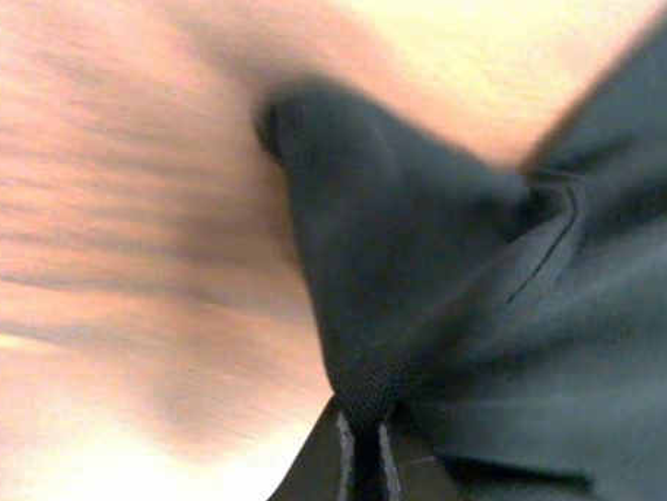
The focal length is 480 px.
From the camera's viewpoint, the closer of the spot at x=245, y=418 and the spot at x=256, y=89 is the spot at x=245, y=418.
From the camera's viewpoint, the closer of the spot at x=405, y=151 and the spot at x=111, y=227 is the spot at x=111, y=227.
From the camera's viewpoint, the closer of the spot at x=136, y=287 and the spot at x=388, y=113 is the spot at x=136, y=287.
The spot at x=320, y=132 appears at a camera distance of 21.1cm.
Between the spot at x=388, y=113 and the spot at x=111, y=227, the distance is 12.8cm.
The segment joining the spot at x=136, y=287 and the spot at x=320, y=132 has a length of 9.9cm.
